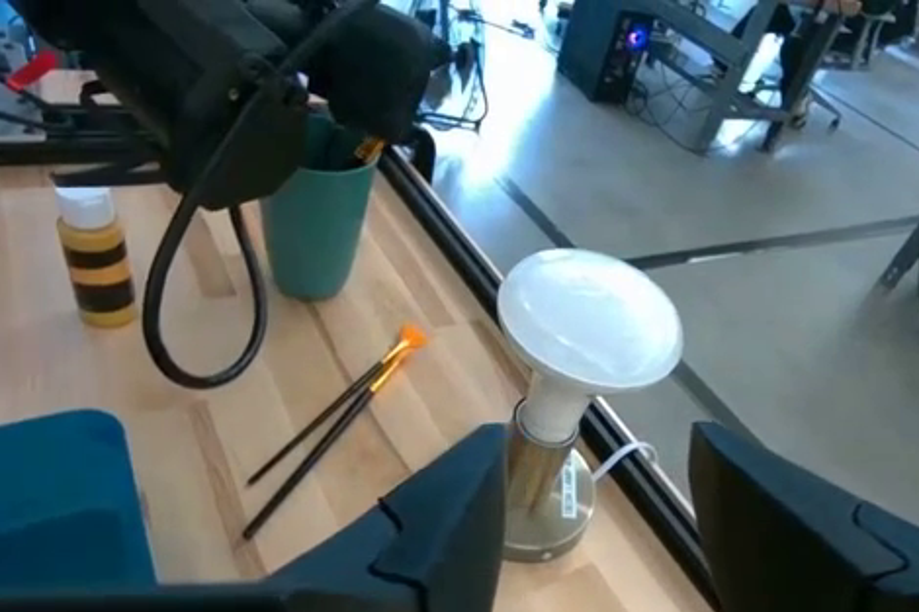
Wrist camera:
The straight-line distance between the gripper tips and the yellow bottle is 41.3 centimetres.
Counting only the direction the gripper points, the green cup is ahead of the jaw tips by 35.6 centimetres.
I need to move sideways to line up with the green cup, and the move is 17.8 centimetres to the left.
